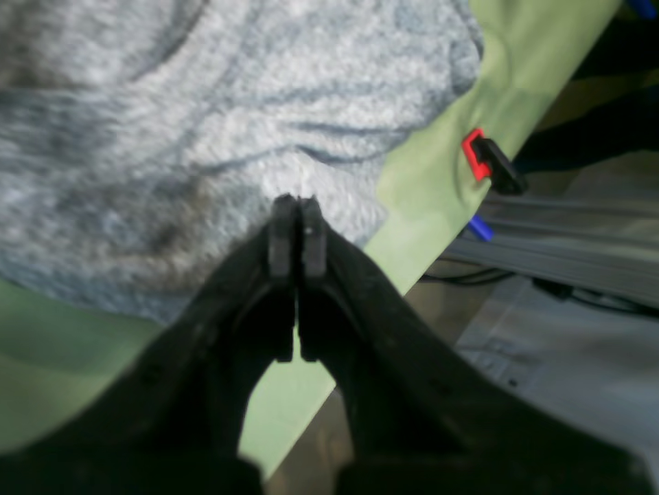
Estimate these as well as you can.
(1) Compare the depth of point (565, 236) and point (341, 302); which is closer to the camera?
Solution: point (341, 302)
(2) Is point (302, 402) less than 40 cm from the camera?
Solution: yes
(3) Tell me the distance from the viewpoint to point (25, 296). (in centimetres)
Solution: 13.5
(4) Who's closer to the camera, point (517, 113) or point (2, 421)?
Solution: point (2, 421)
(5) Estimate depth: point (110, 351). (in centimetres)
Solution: 15.6
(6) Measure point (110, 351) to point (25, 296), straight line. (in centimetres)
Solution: 4.0
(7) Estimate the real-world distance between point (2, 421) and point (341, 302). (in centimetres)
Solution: 15.9
